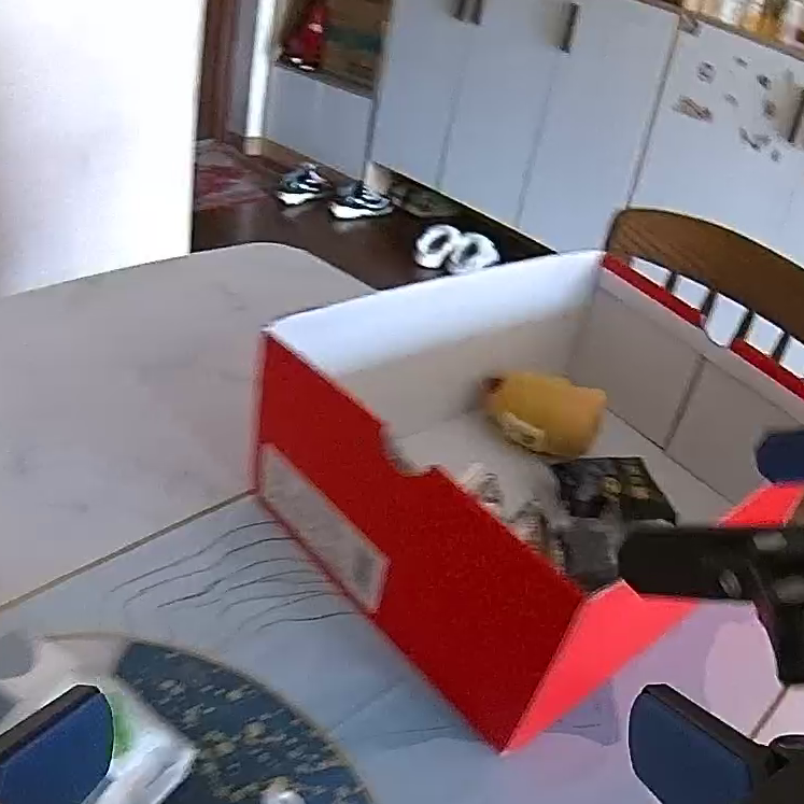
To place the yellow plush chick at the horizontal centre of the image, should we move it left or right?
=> left
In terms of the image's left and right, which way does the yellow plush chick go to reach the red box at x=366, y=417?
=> left
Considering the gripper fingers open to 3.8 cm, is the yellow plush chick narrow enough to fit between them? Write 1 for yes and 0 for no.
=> 0
